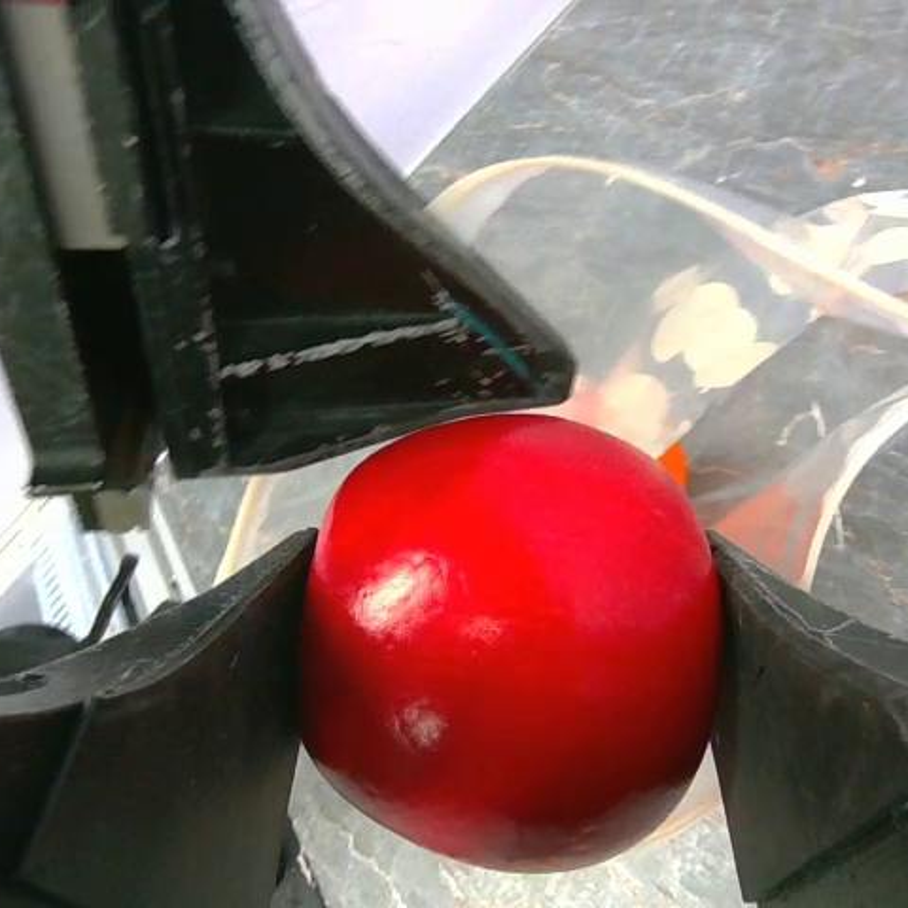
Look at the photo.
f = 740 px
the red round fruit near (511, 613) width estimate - 6.4 cm.
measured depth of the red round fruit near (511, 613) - 10.1 cm.
